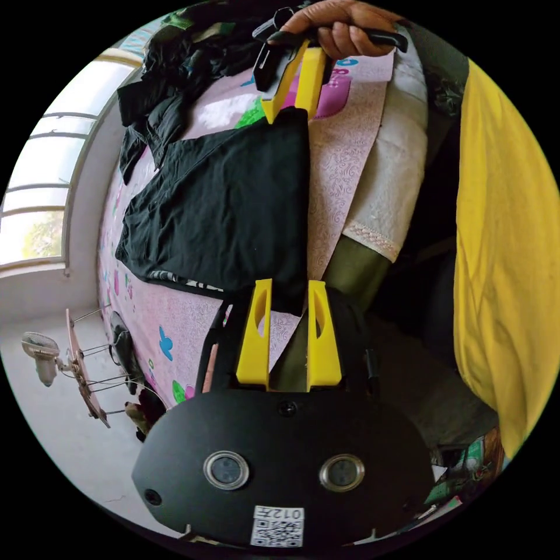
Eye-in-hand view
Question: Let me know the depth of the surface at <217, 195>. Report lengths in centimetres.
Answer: 19.4 centimetres

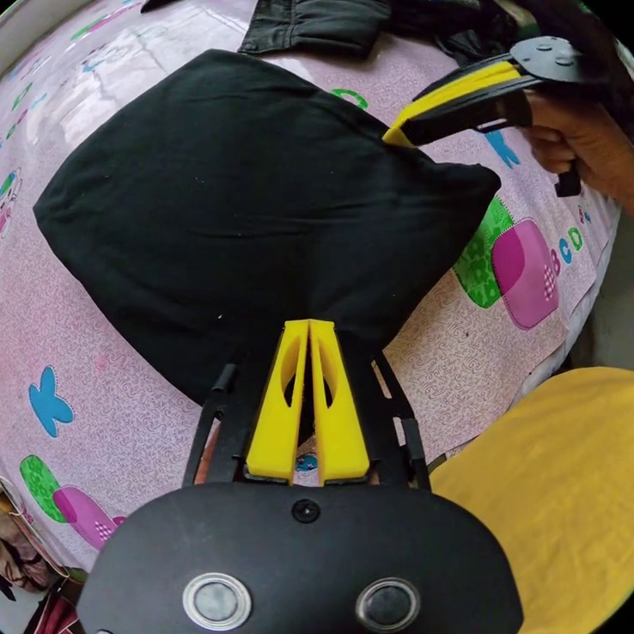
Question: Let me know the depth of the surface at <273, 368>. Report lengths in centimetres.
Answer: 9.1 centimetres

